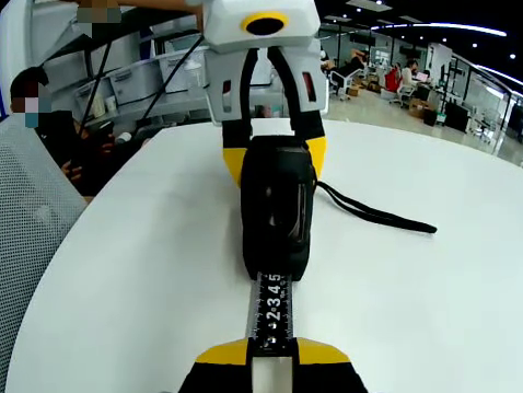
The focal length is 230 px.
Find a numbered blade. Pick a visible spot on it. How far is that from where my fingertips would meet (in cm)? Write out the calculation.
Where the fingertips would meet: at (282, 336), depth ≈ 12.5 cm
Numbered blade: at (272, 324), depth ≈ 12.3 cm
Ahead = object depth - fingertip depth = 12.3 - 12.5 = -0.2 cm
Right of the fingertips ≈ -0.6 cm
Down from the fingertips ≈ -0.9 cm
Distance = √(ahead² + right² + down²) = √((-0.2)² + (-0.6)² + (-0.9)²) = 1.1 cm
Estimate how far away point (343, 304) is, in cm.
15.2
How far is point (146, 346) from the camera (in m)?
0.124
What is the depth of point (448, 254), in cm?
18.2
